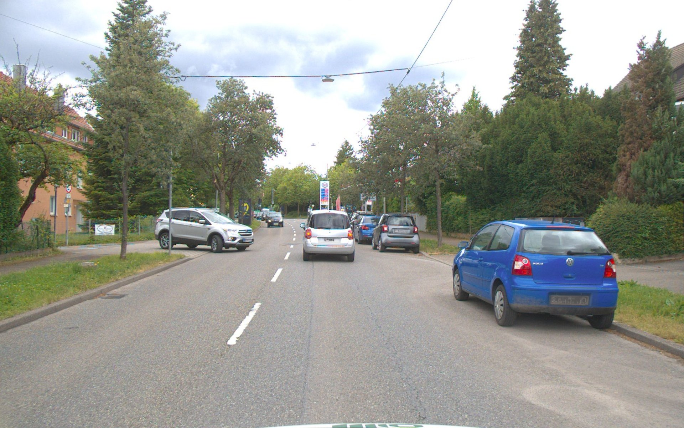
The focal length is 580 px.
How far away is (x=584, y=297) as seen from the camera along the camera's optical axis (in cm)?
715

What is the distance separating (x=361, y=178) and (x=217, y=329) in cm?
3633

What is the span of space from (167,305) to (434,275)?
725 centimetres

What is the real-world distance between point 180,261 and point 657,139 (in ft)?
49.3

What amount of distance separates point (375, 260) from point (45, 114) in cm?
1256

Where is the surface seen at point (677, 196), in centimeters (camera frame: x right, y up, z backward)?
(965, 38, -1682)

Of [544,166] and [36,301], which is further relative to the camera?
[544,166]

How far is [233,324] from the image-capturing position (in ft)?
25.9

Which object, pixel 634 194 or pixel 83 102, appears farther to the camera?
pixel 83 102

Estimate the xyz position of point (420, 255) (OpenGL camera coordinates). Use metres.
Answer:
(2.70, -1.60, -21.36)

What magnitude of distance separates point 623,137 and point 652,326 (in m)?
12.1

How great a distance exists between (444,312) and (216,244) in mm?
15701

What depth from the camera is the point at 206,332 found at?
741 cm

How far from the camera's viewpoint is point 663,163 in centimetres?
1698

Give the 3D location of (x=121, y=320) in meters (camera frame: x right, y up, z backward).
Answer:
(-3.28, -1.53, -8.36)

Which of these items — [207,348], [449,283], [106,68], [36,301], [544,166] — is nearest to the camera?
[207,348]

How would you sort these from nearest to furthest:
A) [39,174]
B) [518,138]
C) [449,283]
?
[449,283]
[39,174]
[518,138]

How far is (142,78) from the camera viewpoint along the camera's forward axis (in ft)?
55.2

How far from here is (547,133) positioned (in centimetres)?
2300

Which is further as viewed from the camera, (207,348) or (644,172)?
(644,172)

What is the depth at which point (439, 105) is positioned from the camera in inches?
987

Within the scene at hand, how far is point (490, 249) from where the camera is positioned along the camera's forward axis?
9.05m

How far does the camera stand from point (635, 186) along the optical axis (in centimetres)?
1737
